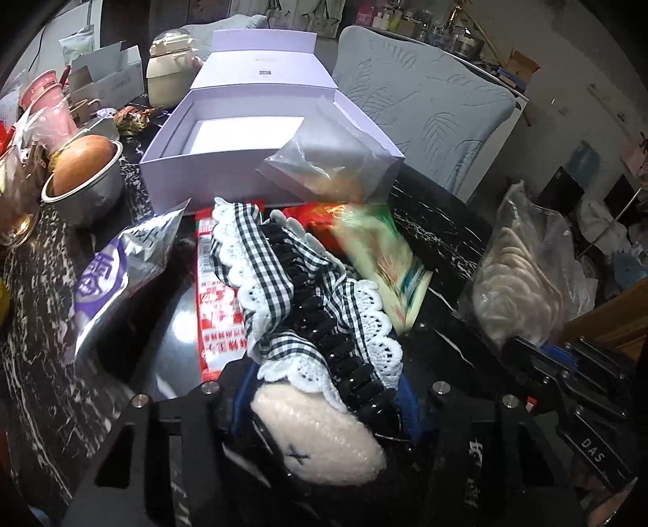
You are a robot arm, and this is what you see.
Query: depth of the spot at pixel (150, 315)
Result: 5.3 inches
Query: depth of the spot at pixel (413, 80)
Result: 16.5 inches
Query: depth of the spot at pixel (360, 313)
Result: 3.8 inches
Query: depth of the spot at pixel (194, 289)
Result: 6.0 inches
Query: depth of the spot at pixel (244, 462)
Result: 4.0 inches
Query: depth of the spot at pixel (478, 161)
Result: 46.9 inches
